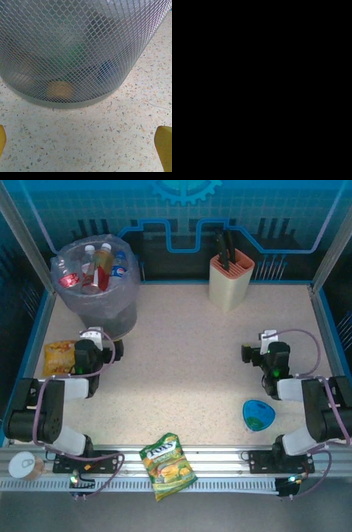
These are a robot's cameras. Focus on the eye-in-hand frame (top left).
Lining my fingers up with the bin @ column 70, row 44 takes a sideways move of 0.7 cm left.
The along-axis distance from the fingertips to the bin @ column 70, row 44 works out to 3.5 cm.
